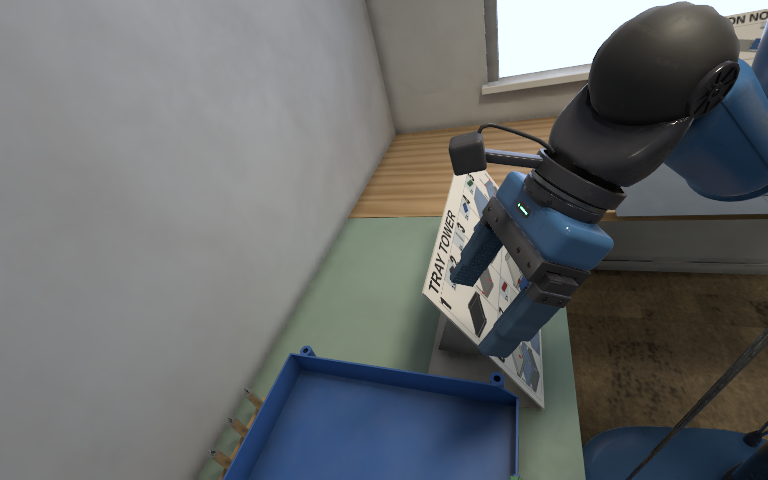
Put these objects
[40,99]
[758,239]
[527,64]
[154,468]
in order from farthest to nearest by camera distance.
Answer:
[758,239] > [527,64] > [154,468] > [40,99]

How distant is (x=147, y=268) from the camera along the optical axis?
1.691 ft

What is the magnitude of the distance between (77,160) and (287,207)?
0.421 meters

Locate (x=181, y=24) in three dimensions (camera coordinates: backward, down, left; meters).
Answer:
(-0.565, -0.351, 0.330)

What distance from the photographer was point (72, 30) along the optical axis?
0.428 meters

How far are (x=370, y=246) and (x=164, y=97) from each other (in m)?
0.577

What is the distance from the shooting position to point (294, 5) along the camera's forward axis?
0.847m

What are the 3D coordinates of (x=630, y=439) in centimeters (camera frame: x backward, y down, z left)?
(-92.7, 53.4, -65.9)

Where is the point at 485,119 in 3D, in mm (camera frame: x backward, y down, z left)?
(-1387, -482, -406)

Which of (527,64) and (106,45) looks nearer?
(106,45)

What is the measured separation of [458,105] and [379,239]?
73.5 cm

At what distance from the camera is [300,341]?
768 millimetres

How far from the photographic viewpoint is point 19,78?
1.256 ft

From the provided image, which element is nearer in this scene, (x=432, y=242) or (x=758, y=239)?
(x=432, y=242)

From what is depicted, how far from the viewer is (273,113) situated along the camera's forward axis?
0.777m

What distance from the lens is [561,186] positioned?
0.241 meters

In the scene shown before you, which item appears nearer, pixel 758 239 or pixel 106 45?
pixel 106 45

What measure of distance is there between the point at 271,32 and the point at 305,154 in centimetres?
27.4

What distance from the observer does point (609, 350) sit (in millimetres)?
1389

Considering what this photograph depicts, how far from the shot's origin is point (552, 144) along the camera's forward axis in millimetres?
255

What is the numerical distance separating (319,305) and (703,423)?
1.316 meters

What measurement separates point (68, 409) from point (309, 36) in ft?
2.969

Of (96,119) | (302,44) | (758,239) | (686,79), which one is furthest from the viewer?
(758,239)
